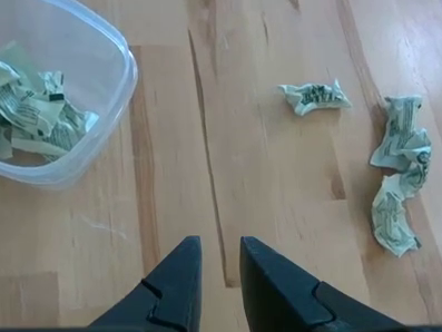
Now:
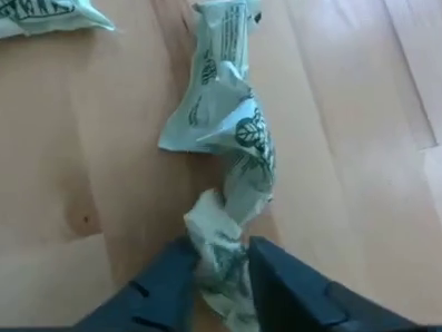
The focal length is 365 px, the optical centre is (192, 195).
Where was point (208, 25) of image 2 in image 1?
[396, 108]
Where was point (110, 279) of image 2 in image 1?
[350, 220]
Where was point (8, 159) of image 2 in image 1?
[309, 162]
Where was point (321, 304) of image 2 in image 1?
on the gripper
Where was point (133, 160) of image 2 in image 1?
[358, 169]
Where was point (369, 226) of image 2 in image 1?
out of view
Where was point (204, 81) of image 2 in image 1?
[391, 135]
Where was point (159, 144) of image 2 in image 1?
[371, 162]
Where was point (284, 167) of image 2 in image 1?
[428, 181]
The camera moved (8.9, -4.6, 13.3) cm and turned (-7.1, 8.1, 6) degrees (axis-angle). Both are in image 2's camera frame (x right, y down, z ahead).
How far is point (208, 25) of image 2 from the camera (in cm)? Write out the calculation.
Same point in image 1: (396, 108)
Lens distortion: small
Corrected for the turn = (396, 108) rotated by (7.1, -8.1, -6) degrees = (327, 48)
Parallax in x = 327 - 208 = 119 px
Pixels from centre = 327 - 192 = 135 px
Depth = (focal length × move right - pixels from centre × move ahead) / parallax = (365 × 8.9 - 135 × 13.3) / 119 = (3248.5 - 1795.5) / 119 = 1453 / 119 = 12.2 cm
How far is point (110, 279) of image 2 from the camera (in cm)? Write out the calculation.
Same point in image 1: (350, 220)
Lens distortion: small
Corrected for the turn = (350, 220) rotated by (7.1, -8.1, -6) degrees = (291, 161)
Parallax in x = 291 - 110 = 181 px
Pixels from centre = 291 - 192 = 99 px
Depth = (focal length × move right - pixels from centre × move ahead) / parallax = (365 × 8.9 - 99 × 13.3) / 181 = (3248.5 - 1316.7) / 181 = 1931.8 / 181 = 10.7 cm
